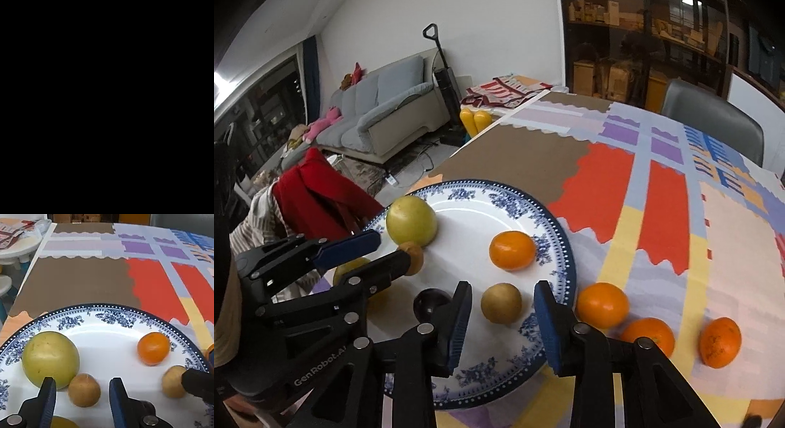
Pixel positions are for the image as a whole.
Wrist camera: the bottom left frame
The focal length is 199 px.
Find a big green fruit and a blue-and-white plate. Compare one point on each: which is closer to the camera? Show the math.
Big green fruit: pixel (51, 358), depth ≈ 14.6 cm
Blue-and-white plate: pixel (7, 371), depth ≈ 17.0 cm
Depths: 14.6 < 17.0
Closer: big green fruit
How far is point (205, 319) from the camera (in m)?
0.237
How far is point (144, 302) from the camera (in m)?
0.258
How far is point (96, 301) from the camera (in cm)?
25.9
